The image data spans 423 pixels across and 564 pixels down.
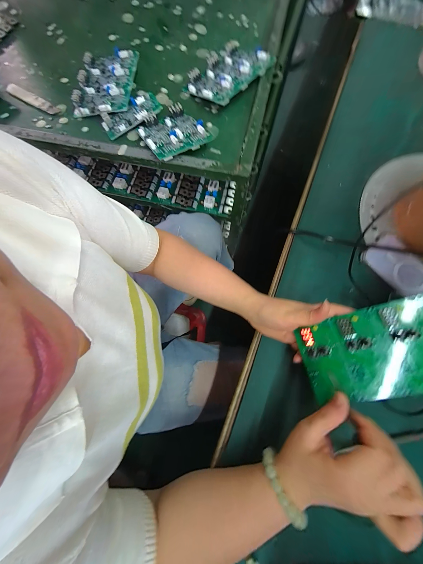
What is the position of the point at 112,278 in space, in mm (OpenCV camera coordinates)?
(-120, -4, 244)

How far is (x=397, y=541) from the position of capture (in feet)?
0.575

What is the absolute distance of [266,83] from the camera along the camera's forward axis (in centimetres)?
37.1

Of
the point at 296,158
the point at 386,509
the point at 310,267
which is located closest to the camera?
the point at 386,509

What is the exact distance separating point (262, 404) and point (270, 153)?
159.0 cm

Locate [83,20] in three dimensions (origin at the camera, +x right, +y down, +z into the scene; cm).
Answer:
(-28.1, -57.2, 44.0)

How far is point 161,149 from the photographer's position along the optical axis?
32.3 cm

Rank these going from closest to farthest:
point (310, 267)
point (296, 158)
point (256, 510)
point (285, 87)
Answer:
1. point (256, 510)
2. point (310, 267)
3. point (296, 158)
4. point (285, 87)

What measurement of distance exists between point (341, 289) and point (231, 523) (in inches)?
13.60

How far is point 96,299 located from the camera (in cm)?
21.5

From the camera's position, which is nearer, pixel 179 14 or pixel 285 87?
pixel 179 14

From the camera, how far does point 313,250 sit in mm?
364

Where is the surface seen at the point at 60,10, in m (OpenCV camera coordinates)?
(-0.343, -0.618, 0.458)

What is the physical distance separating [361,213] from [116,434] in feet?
1.693

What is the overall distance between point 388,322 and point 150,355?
317mm

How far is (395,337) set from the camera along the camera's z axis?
0.827 ft

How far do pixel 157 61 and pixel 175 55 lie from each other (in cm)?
3.8

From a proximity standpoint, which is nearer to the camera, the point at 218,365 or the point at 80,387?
the point at 80,387

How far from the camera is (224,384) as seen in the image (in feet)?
1.591

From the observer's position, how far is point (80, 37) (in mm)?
426

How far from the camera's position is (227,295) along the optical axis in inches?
12.49

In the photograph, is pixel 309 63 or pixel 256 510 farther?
pixel 309 63

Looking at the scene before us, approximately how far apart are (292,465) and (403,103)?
0.729 m
